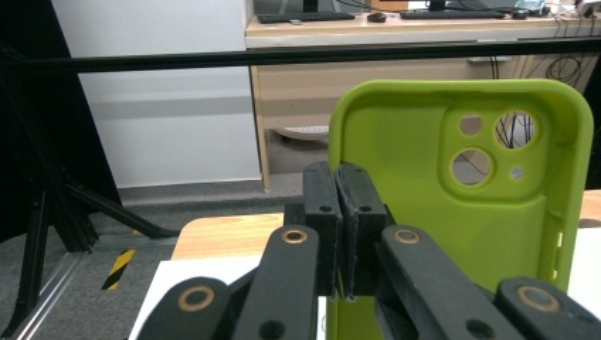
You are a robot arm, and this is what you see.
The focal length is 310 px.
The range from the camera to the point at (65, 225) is one hundred seventeen centimetres.
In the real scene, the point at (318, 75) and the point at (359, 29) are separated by twenty-four centimetres, point to point.
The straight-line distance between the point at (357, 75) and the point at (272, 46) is thirty-eight centimetres.
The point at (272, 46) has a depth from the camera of one hundred nineteen centimetres.
